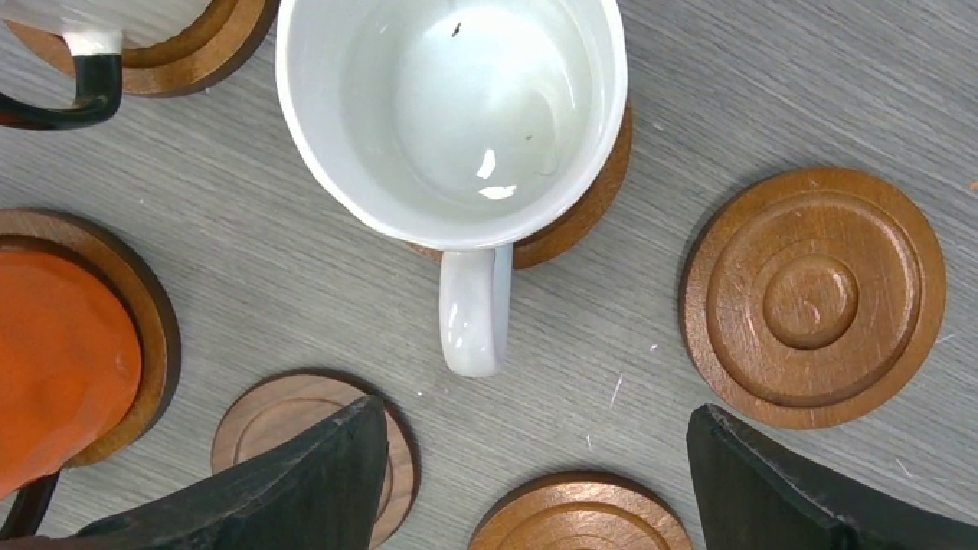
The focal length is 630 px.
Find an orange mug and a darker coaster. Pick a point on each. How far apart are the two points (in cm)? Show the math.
Orange mug: at (41, 331), depth ~ 20.3 cm
Darker coaster: at (813, 305), depth ~ 26.1 cm
Offset in the image plane ~ 27.8 cm
Depth offset = 26.1 - 20.3 = 5.8 cm
Total distance = sqrt(offset in the image plane**2 + depth offset**2) = sqrt(27.8**2 + 5.8**2) = 28.4 cm
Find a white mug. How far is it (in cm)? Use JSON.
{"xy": [451, 85], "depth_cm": 23.6}
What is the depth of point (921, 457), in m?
0.28
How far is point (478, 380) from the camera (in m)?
0.27
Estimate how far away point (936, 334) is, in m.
0.26
